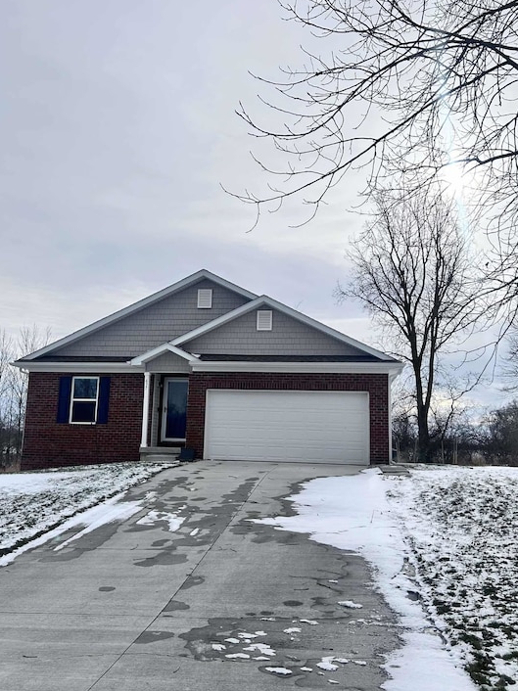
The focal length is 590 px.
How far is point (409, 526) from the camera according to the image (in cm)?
879

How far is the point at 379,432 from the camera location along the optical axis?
53.7ft

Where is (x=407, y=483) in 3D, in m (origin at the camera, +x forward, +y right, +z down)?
(12.45, 3.12, 2.91)

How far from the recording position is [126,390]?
58.8ft

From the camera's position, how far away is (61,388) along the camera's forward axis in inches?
717

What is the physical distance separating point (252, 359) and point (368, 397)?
347 centimetres

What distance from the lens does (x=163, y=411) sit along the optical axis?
18.6 m

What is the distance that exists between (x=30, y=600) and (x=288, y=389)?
11.4 m

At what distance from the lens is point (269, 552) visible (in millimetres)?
7494

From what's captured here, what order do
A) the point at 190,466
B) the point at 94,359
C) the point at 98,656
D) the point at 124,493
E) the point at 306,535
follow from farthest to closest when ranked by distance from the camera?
the point at 94,359, the point at 190,466, the point at 124,493, the point at 306,535, the point at 98,656

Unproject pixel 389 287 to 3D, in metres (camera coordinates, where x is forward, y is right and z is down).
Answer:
(28.20, 6.14, -2.74)

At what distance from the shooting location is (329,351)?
57.6ft

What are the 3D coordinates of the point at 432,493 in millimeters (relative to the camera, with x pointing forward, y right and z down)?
(11135, 3249, 2787)

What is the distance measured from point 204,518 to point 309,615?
4187 mm

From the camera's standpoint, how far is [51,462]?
59.1 ft

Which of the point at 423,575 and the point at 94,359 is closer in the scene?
the point at 423,575

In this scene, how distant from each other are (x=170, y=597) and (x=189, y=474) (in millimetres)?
7609

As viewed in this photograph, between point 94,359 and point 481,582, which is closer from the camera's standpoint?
point 481,582

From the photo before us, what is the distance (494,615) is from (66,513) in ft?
22.3

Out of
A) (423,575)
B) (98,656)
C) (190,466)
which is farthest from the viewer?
(190,466)

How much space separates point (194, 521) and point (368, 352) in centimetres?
927

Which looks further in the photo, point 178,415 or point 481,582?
point 178,415

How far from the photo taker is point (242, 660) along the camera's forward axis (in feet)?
14.6
